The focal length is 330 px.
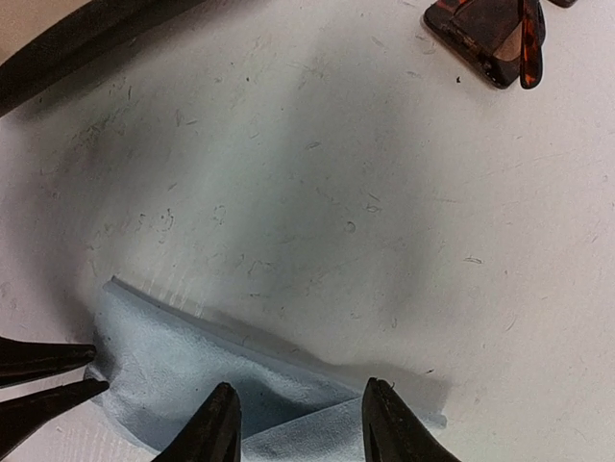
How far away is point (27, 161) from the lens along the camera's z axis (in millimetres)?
119

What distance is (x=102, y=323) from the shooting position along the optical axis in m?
0.115

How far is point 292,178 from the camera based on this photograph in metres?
0.113

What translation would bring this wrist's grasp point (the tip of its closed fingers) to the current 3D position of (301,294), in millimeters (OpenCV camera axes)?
(0, -30, 18)

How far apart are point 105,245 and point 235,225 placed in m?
0.056

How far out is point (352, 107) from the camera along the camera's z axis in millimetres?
112

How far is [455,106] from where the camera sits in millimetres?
110

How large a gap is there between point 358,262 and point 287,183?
3.6cm

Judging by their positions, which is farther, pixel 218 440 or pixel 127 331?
pixel 127 331

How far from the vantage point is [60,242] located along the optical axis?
11.8 centimetres

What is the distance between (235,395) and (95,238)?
0.269 ft

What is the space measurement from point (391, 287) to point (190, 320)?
0.073 meters

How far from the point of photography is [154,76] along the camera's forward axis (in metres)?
0.116

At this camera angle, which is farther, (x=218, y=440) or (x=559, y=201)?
(x=559, y=201)

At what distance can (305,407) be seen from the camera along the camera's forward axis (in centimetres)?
10.9

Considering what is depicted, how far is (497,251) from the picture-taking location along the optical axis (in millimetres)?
109

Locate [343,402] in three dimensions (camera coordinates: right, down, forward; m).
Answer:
(0.015, 0.061, 0.107)

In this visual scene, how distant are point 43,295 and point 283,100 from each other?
135 millimetres

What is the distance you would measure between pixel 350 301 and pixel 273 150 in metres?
0.059

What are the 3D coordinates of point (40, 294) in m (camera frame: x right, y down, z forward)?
(-0.120, 0.029, 0.118)

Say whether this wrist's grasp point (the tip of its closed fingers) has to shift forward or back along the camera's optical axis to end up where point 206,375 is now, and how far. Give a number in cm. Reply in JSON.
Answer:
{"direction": "forward", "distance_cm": 1.8}

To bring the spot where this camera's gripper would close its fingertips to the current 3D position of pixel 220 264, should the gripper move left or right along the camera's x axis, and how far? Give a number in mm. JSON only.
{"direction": "left", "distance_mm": 29}

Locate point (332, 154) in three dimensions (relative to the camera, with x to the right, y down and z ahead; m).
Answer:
(0.011, -0.027, 0.112)

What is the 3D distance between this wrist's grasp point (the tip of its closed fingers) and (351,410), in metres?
0.025
